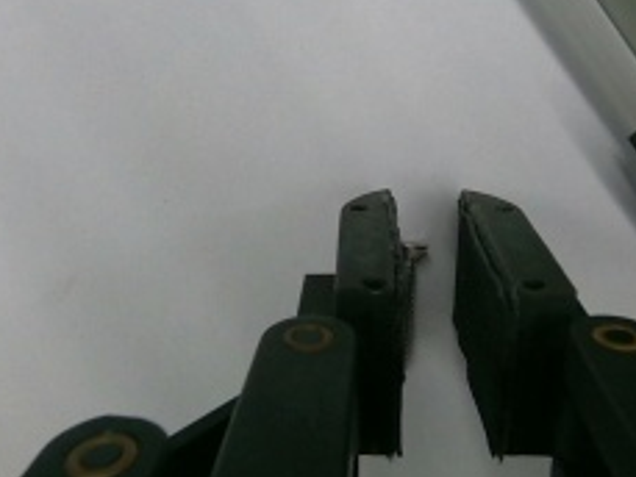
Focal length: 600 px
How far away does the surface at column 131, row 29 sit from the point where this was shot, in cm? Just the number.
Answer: 11.9
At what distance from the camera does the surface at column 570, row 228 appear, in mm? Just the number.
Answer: 107
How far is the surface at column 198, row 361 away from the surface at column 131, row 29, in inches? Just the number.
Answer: 2.6
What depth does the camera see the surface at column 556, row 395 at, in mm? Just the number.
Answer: 74
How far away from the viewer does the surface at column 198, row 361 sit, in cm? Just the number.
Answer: 11.6
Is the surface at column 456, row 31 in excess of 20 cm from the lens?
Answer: Nope.
